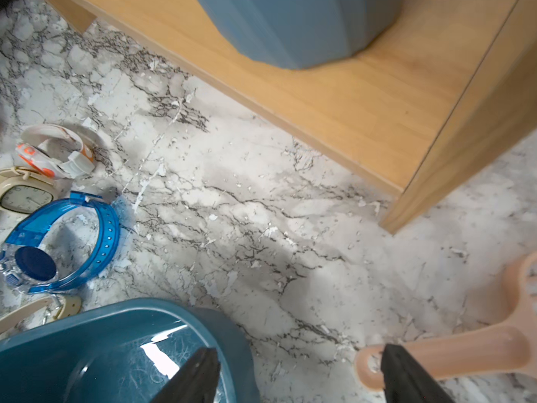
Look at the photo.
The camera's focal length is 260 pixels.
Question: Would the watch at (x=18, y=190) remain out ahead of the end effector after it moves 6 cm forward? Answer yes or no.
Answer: Yes

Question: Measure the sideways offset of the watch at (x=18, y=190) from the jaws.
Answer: 0.220 m left

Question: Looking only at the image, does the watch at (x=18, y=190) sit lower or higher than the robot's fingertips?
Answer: Higher

